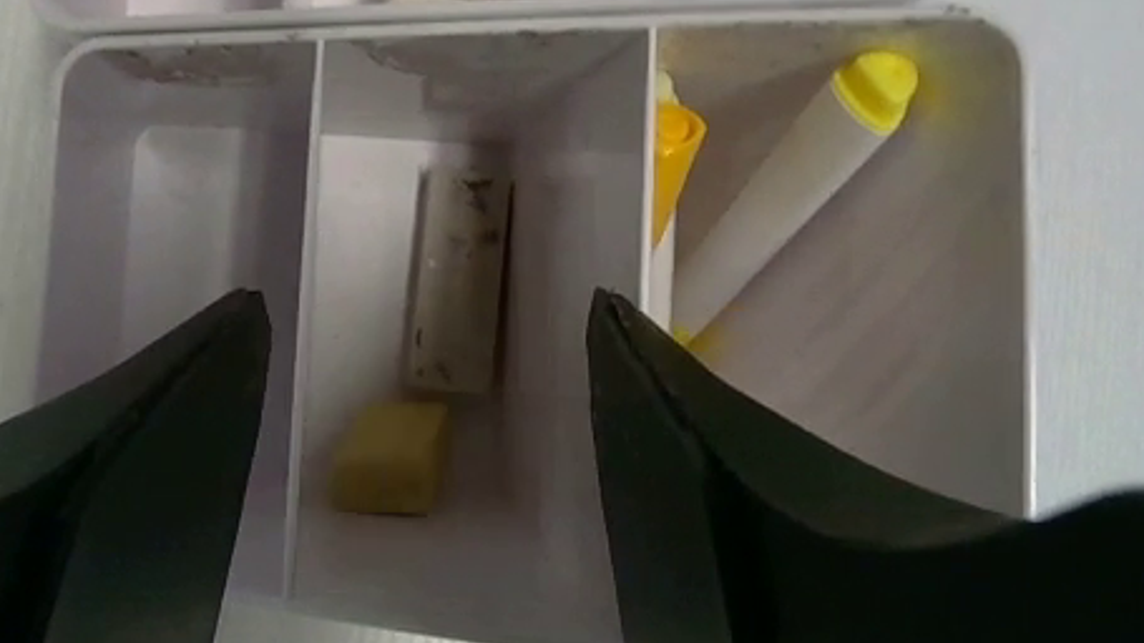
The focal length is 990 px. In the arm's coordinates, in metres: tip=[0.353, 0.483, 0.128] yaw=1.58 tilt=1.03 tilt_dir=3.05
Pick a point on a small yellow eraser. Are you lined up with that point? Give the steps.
Small yellow eraser: pixel (390, 453)
Going straight down, the gripper lands at: (377, 322)
Offset right in the picture ≈ 0.001 m
Offset up in the picture ≈ -0.028 m
Picture right, in the arm's axes = (cos(yaw), sin(yaw)) = (cos(1.58), sin(1.58)) = (-0.009, 1.000)
Picture up, in the arm's axes = (-sin(yaw), cos(yaw)) = (-1.000, -0.009)
Move = offset right × picture right + offset up × picture up = 0.001 × (-0.009, 1.000) + (-0.028) × (-1.000, -0.009) = (0.028, 0.001) m
Goal = tip + move = (0.353, 0.483) + (0.028, 0.001) = (0.381, 0.484) m
Distance to move = √(0.028² + 0.001²) = 0.028 m
Lined up (within 0.02 m)? 0.028 ≥ 0.02, so no
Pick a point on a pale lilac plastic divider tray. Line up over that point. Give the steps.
Pale lilac plastic divider tray: pixel (177, 217)
Going straight down, the gripper lands at: (377, 322)
Offset right in the picture ≈ -0.050 m
Offset up in the picture ≈ 0.026 m
Picture right, in the arm's axes = (cos(yaw), sin(yaw)) = (cos(1.58), sin(1.58)) = (-0.009, 1.000)
Picture up, in the arm's axes = (-sin(yaw), cos(yaw)) = (-1.000, -0.009)
Move = offset right × picture right + offset up × picture up = -0.050 × (-0.009, 1.000) + 0.026 × (-1.000, -0.009) = (-0.026, -0.050) m
Goal = tip + move = (0.353, 0.483) + (-0.026, -0.050) = (0.327, 0.433) m
Distance to move = √((-0.026)² + (-0.050)²) = 0.056 m
Lined up to begin with (within 0.02 m)? 0.056 ≥ 0.02, so no
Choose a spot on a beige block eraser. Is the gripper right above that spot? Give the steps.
Beige block eraser: pixel (463, 275)
Going straight down, the gripper lands at: (377, 322)
Offset right in the picture ≈ 0.021 m
Offset up in the picture ≈ 0.013 m
Picture right, in the arm's axes = (cos(yaw), sin(yaw)) = (cos(1.58), sin(1.58)) = (-0.009, 1.000)
Picture up, in the arm's axes = (-sin(yaw), cos(yaw)) = (-1.000, -0.009)
Move = offset right × picture right + offset up × picture up = 0.021 × (-0.009, 1.000) + 0.013 × (-1.000, -0.009) = (-0.013, 0.021) m
Goal = tip + move = (0.353, 0.483) + (-0.013, 0.021) = (0.340, 0.504) m
Distance to move = √((-0.013)² + 0.021²) = 0.025 m
Lined up (within 0.02 m)? 0.025 ≥ 0.02, so no
